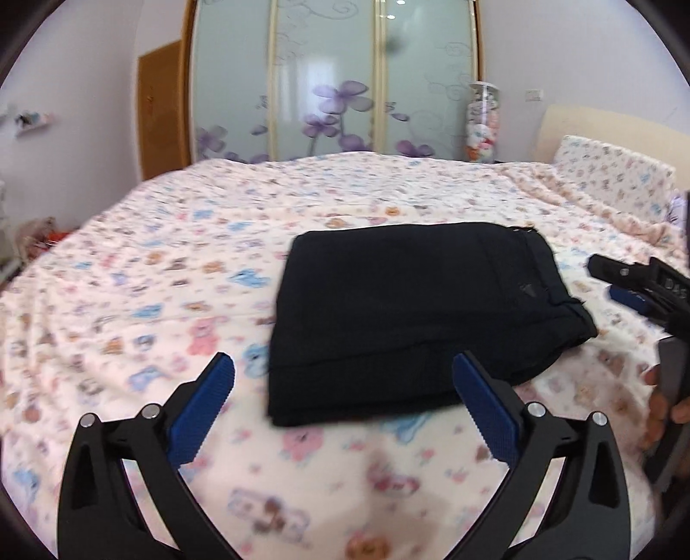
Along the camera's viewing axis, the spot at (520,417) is 6 cm out.
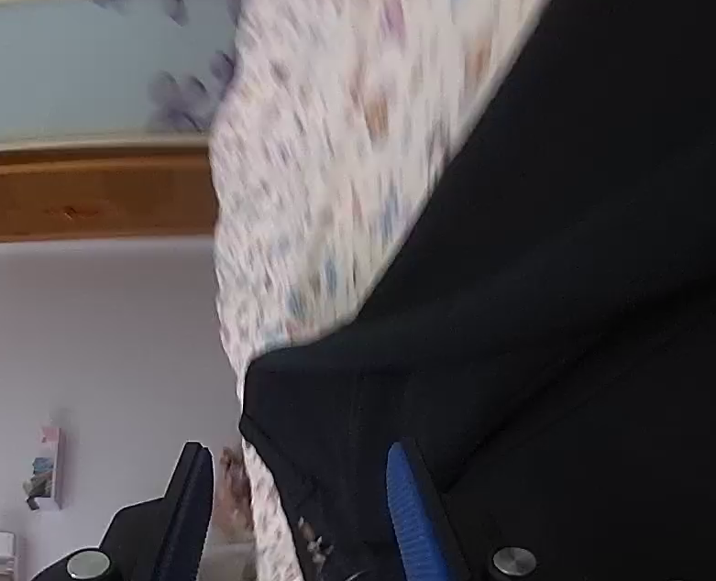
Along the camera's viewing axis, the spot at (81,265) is 318 cm out.
